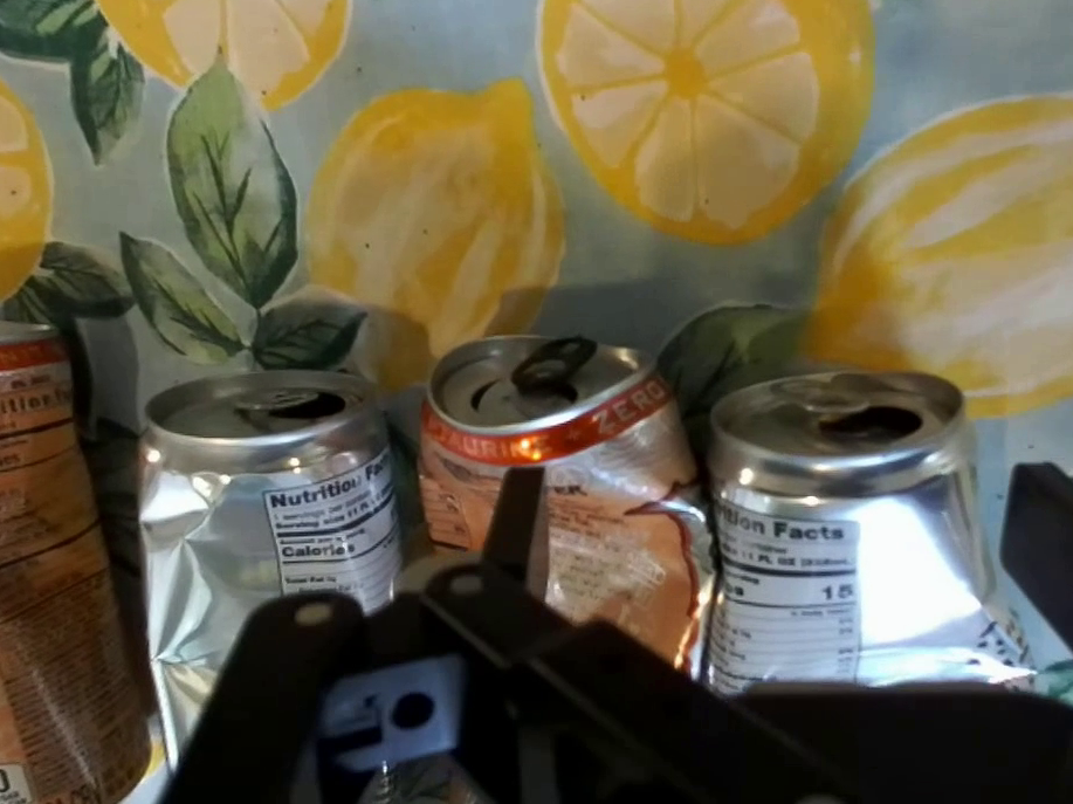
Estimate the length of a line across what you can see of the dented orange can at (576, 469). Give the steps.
Actual size ≈ 7.0 cm
Endpoints: (427, 396), (710, 536)
Size in the image = √((710 - 427)² + (536 - 396)²) = 316 px
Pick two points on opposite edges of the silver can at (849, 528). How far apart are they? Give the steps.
Actual size ≈ 5.5 cm
Endpoints: (716, 532), (978, 525)
Size in the image = √((978 - 716)² + (532 - 525)²) = 262 px
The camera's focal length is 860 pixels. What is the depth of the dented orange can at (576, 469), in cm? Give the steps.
Depth = focal length × actual size / size in the image = 860 × 7.0 / 316 = 19.1 cm
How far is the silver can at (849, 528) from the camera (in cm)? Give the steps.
Depth = focal length × actual size / size in the image = 860 × 5.5 / 262 = 18.1 cm
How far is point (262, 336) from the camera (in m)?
0.247
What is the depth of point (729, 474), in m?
0.180
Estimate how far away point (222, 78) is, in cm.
22.6
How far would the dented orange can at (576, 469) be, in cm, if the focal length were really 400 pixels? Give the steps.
Depth = focal length × actual size / size in the image = 400 × 7.0 / 316 = 8.9 cm
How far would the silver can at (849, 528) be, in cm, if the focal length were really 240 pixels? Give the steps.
Depth = focal length × actual size / size in the image = 240 × 5.5 / 262 = 5.0 cm
